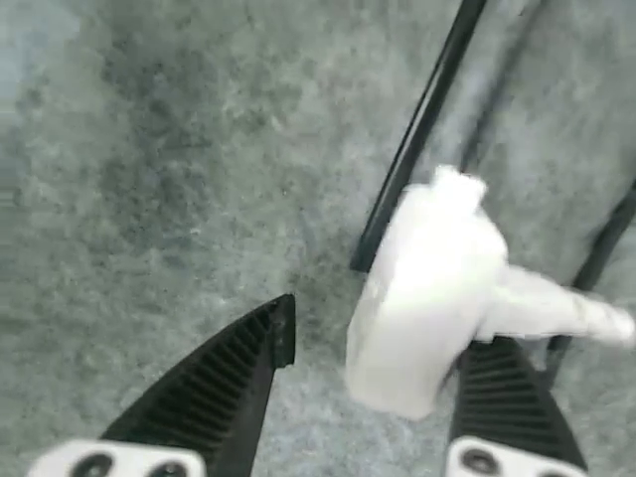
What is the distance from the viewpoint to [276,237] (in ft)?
0.424

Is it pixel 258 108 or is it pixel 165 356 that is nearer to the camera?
pixel 258 108

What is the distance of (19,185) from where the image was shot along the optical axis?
128mm

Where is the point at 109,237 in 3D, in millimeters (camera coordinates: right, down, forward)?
(-59, 1, 132)

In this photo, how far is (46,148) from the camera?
0.125 meters

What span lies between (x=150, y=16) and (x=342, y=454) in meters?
0.142

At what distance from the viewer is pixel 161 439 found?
0.264 feet

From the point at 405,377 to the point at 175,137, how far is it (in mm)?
87

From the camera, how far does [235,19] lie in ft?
0.385

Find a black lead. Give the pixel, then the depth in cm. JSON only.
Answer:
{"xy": [416, 130], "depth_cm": 11.8}

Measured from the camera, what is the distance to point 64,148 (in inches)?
4.93

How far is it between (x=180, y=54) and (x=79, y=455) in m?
0.095

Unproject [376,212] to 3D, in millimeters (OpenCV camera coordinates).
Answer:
(17, -6, 125)

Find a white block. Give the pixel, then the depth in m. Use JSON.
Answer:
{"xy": [426, 283], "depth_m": 0.101}

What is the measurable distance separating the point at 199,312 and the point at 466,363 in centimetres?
7.8

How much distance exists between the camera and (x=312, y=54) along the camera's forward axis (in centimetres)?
11.6

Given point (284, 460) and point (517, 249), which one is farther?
point (284, 460)

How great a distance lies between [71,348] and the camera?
0.143 meters

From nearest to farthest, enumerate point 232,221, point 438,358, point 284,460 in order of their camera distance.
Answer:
point 438,358, point 232,221, point 284,460
